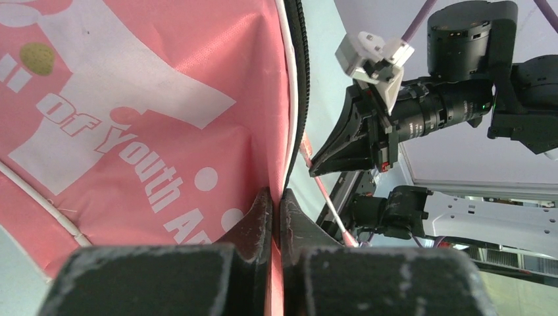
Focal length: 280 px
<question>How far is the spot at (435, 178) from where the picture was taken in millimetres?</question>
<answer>836 mm.</answer>
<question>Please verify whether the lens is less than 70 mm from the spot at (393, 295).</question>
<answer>Yes.</answer>
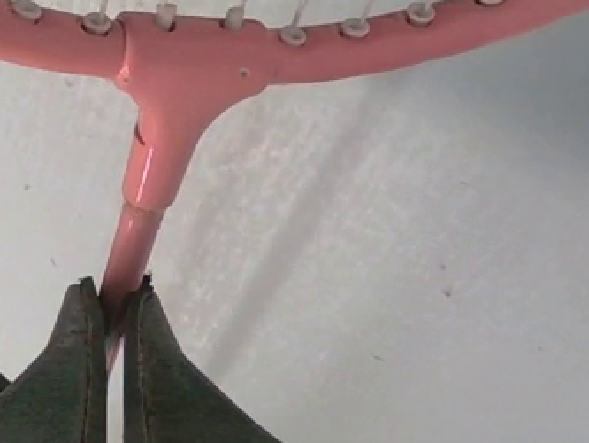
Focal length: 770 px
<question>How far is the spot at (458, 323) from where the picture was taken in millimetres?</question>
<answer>206 mm.</answer>
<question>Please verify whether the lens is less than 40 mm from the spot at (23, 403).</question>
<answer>No.</answer>
